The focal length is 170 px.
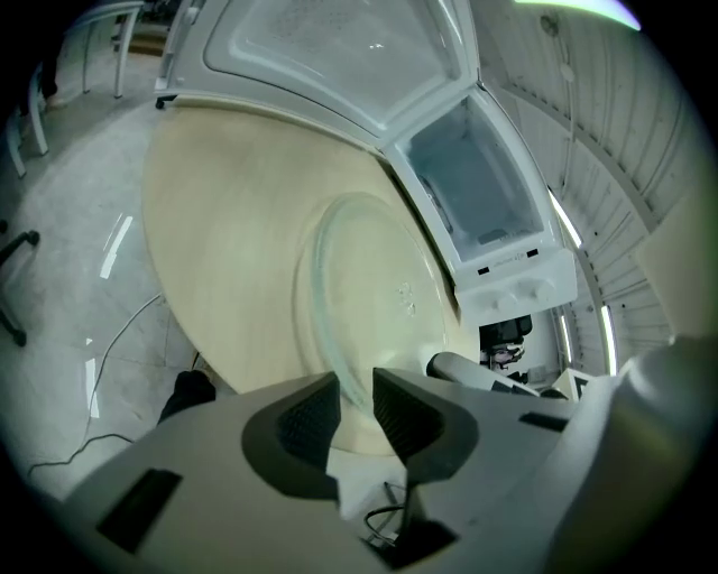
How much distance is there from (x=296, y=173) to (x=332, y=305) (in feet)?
0.45

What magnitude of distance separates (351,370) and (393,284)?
0.11 meters

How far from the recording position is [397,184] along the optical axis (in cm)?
34.4

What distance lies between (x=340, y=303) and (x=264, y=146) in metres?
0.17

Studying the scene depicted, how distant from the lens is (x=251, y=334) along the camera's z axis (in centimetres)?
8.8

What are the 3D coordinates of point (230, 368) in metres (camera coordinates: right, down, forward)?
(-0.069, 0.044, 0.074)

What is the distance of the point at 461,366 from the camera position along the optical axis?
132 millimetres

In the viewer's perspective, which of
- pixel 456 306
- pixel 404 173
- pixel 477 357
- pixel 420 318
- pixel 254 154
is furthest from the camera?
pixel 477 357

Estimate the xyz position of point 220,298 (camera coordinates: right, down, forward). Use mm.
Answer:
(-78, 6, 81)

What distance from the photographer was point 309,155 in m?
0.16

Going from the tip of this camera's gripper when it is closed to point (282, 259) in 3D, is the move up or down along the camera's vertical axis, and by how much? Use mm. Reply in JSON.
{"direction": "up", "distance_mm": 74}

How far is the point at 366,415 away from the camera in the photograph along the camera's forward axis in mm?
128

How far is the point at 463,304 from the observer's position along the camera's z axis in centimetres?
32.0

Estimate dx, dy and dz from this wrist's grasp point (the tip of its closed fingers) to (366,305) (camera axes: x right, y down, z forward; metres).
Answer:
(0.000, -0.036, 0.053)

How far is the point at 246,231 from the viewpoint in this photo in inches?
3.94

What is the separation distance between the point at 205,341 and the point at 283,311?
5.0 cm

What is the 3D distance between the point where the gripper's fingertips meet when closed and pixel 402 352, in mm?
87

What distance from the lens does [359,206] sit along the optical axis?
20.0 centimetres

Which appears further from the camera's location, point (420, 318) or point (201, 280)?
point (420, 318)

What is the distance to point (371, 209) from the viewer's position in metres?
0.22

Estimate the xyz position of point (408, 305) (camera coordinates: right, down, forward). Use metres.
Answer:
(0.067, 0.024, 0.216)

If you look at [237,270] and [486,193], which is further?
[486,193]

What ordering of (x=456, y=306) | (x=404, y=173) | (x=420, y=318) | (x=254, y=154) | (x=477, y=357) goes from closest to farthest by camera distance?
(x=254, y=154) < (x=420, y=318) < (x=404, y=173) < (x=456, y=306) < (x=477, y=357)

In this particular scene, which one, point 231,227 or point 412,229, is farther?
point 412,229

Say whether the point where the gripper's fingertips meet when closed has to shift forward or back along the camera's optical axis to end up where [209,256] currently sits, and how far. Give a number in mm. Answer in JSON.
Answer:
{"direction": "back", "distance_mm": 29}

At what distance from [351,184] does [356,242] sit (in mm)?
97

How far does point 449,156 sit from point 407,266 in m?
0.48
